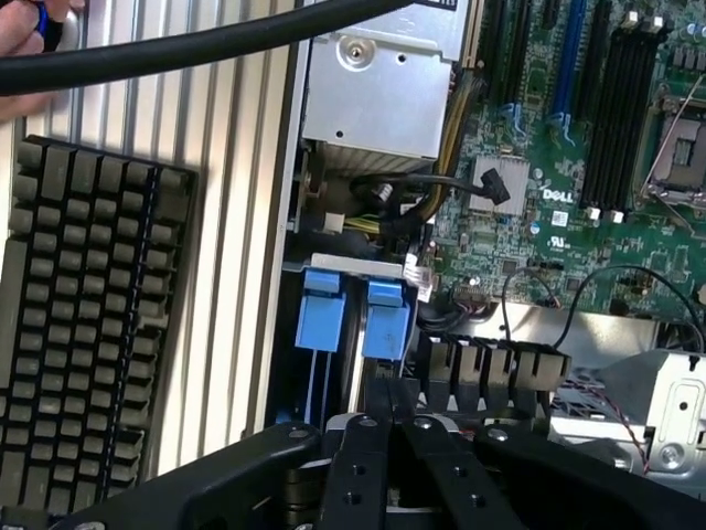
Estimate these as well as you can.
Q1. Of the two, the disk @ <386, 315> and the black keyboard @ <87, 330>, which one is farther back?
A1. The black keyboard.

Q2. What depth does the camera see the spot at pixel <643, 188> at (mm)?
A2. 360 mm.

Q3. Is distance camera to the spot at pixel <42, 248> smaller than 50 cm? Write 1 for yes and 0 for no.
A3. 1

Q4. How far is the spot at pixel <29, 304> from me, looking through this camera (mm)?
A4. 324 mm.

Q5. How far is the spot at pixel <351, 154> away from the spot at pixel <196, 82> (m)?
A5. 0.200 m.

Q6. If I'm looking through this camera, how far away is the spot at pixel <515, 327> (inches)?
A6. 15.1 in.

